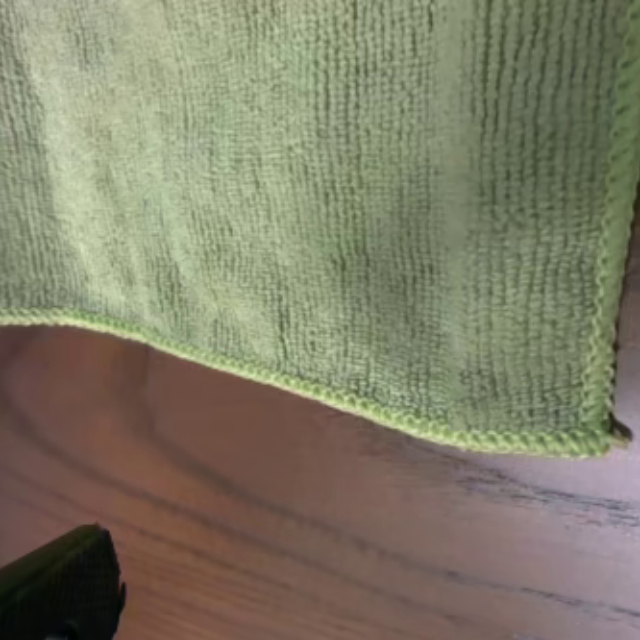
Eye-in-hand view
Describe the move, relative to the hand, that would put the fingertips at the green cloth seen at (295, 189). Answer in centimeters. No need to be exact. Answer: left by 2 centimetres, up by 5 centimetres, forward by 5 centimetres
